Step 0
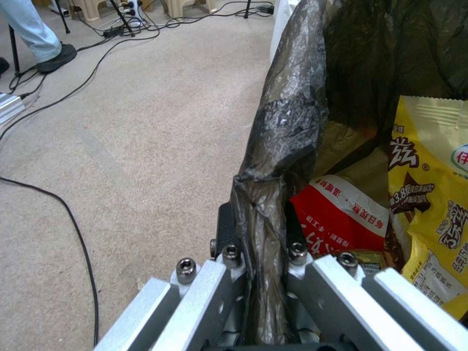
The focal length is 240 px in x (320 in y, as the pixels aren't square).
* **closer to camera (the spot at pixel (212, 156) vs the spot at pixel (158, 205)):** spot at pixel (158, 205)
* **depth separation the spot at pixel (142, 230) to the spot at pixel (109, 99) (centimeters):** 43.5
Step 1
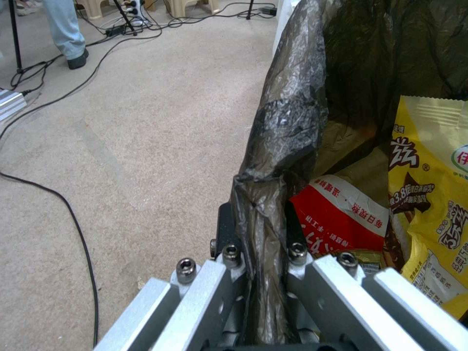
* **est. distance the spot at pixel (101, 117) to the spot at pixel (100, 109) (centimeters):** 5.7
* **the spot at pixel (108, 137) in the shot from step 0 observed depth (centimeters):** 85.5
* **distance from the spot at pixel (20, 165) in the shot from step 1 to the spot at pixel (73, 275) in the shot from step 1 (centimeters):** 46.6
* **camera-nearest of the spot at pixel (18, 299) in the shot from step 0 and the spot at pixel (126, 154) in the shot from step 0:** spot at pixel (18, 299) in the shot from step 0
